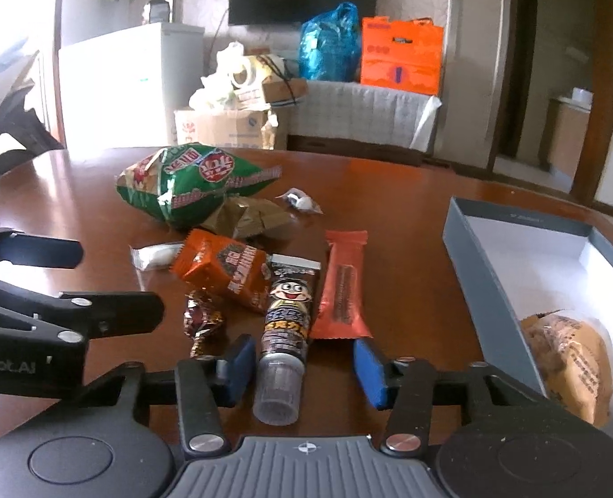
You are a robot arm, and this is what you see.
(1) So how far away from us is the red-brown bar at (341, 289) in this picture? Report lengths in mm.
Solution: 200 millimetres, roughly.
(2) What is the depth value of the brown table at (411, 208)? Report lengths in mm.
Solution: 344 millimetres.
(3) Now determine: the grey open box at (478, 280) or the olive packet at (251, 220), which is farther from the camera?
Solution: The olive packet, I'd say.
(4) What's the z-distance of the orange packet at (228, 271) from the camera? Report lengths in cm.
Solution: Around 20 centimetres.
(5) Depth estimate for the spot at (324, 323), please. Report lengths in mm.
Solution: I'd estimate 178 millimetres.
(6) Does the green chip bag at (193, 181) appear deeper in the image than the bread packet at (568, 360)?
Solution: yes
